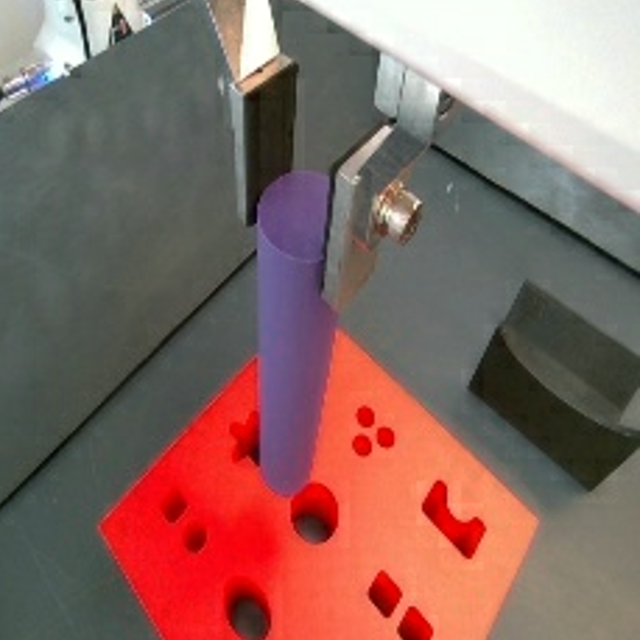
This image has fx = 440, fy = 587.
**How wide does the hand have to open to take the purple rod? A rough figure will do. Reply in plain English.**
About 3cm, judging by the image.

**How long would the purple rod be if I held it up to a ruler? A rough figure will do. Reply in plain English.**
It's 16cm long.

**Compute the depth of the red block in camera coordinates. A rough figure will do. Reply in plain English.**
31cm.

